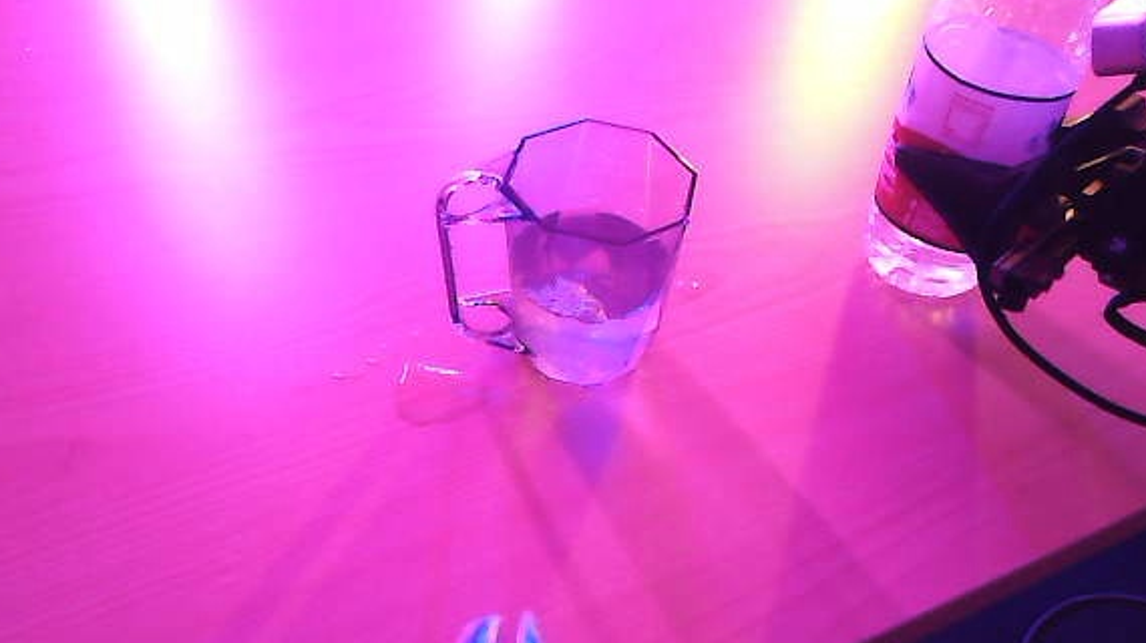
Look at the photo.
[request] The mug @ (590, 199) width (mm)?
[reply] Around 99mm
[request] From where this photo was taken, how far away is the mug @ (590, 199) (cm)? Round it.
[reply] Around 42cm
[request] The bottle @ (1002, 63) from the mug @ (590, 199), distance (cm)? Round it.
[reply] Around 19cm
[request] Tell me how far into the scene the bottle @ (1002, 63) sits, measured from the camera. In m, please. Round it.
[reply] Around 0.39m
